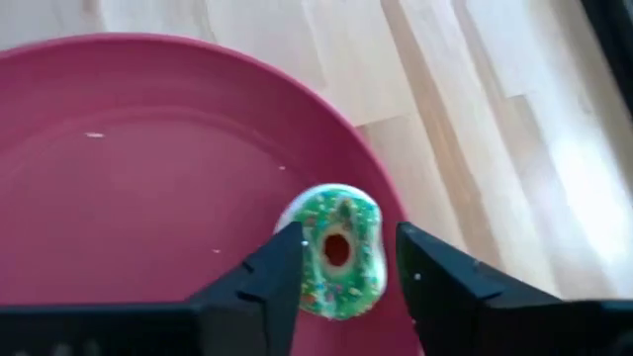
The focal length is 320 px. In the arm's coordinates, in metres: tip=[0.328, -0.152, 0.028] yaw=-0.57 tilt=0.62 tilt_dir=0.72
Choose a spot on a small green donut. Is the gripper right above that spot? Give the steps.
Small green donut: pixel (336, 248)
Going straight down, the gripper lands at: (347, 233)
Offset right in the image ≈ -0.003 m
Offset up in the image ≈ -0.005 m
Image right, in the arm's axes = (cos(yaw), sin(yaw)) = (cos(-0.57), sin(-0.57)) = (0.842, -0.540)
Image up, in the arm's axes = (-sin(yaw), cos(yaw)) = (0.540, 0.842)
Move = offset right · image right + offset up · image up = -0.003 · (0.842, -0.540) + (-0.005) · (0.540, 0.842) = (-0.005, -0.003) m
Target = tip + move = (0.328, -0.152) + (-0.005, -0.003) = (0.323, -0.155) m
Length of the move = √((-0.005)² + (-0.003)²) = 0.006 m
Lined up (within 0.02 m)? 0.006 < 0.02, so yes
